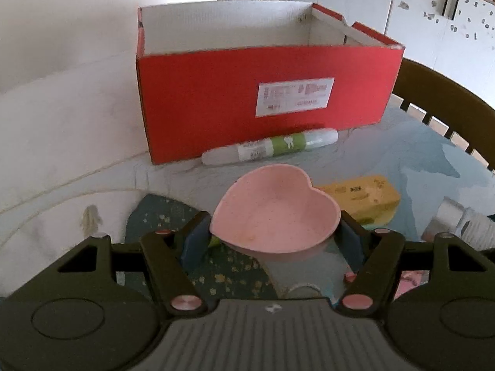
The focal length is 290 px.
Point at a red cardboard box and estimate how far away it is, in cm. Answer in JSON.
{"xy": [268, 90], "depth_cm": 24.6}
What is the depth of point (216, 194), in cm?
23.3
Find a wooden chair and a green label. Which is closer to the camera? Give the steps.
Wooden chair: pixel (470, 121), depth ≈ 40.4 cm
Green label: pixel (290, 142), depth ≈ 27.3 cm
Depths: 27.3 < 40.4
Closer: green label
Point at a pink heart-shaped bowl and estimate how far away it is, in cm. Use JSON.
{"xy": [276, 215], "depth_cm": 14.9}
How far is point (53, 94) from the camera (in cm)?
33.2
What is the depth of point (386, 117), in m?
0.363
